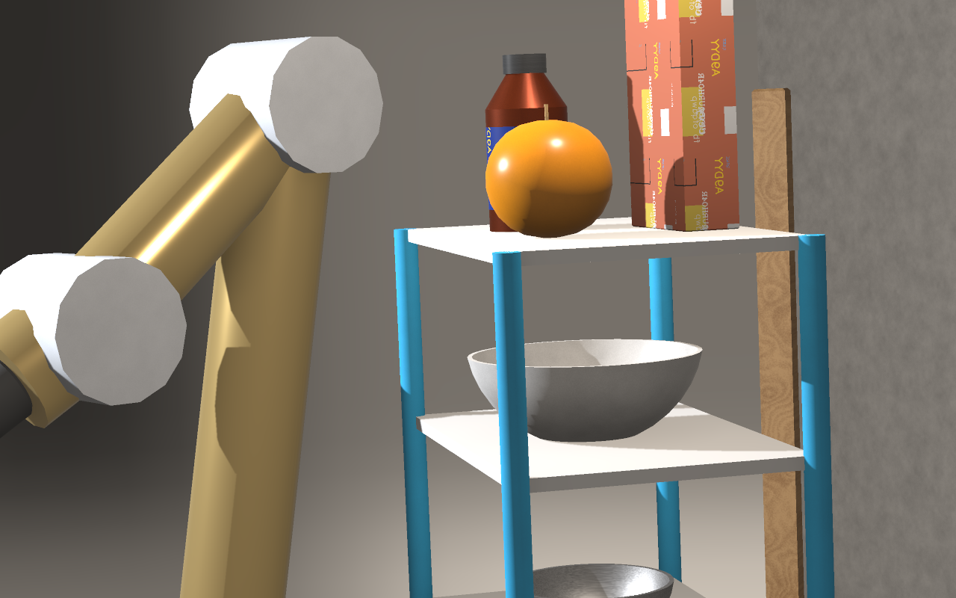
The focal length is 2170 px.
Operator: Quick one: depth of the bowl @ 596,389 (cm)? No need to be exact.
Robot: 138 cm from the camera.
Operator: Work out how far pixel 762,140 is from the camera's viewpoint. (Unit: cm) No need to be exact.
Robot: Roughly 337 cm from the viewpoint.
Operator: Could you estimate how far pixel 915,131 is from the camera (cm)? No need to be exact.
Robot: Its depth is about 600 cm.
